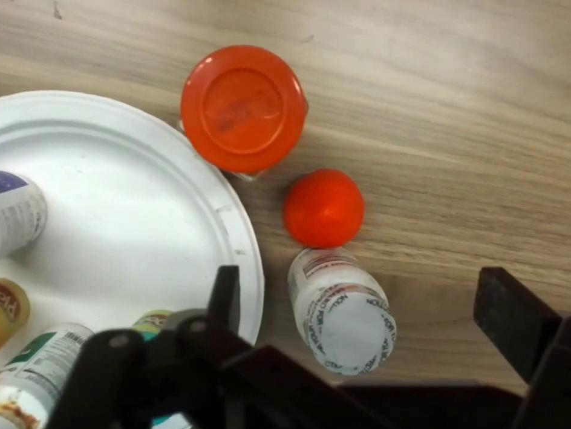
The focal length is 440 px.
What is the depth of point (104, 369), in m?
0.10
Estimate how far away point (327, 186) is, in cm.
22.9
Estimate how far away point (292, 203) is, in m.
0.24
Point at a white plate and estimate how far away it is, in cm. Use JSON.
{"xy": [149, 222], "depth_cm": 26.5}
